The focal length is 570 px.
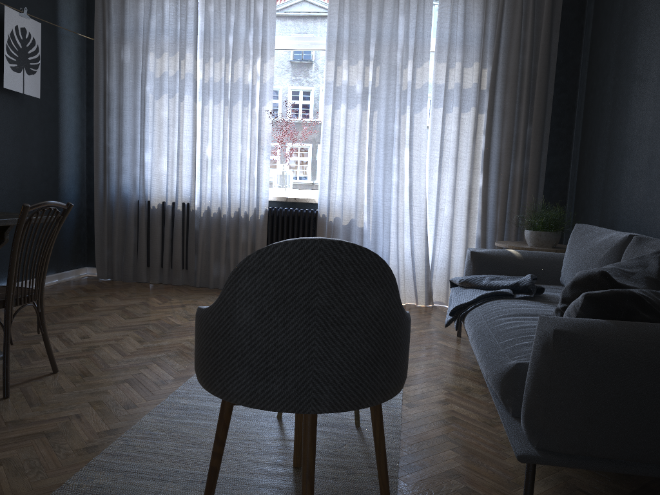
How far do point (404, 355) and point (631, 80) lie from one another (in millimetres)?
2816

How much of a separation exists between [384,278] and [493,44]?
3.71 m

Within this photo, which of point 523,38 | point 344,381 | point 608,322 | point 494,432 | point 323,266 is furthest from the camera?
point 523,38

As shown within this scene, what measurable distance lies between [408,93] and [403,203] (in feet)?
2.94

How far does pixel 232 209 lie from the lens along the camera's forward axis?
4932 millimetres

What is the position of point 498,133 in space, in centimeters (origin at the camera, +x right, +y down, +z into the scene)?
(135, -99, 459)

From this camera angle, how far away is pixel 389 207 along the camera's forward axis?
4711mm

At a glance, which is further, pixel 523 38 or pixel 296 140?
pixel 296 140

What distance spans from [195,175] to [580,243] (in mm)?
3192

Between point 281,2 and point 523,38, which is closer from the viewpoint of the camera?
point 523,38

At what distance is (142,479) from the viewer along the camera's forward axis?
177cm

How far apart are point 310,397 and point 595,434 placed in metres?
0.78

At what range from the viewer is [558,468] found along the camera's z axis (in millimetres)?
1994

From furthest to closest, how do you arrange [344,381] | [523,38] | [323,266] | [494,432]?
[523,38]
[494,432]
[344,381]
[323,266]

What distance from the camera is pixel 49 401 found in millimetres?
2353

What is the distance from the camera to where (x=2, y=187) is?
426 cm

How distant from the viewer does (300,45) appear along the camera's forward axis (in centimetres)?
509

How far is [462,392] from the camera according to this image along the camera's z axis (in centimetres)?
272

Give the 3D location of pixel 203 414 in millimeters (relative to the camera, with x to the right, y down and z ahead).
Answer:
(-509, 633, 2297)

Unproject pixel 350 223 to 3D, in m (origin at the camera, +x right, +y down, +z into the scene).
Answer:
(0.18, -0.28, 4.83)

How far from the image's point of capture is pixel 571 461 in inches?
62.1

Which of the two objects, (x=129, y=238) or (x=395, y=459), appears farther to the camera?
(x=129, y=238)

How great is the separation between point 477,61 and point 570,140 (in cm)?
100
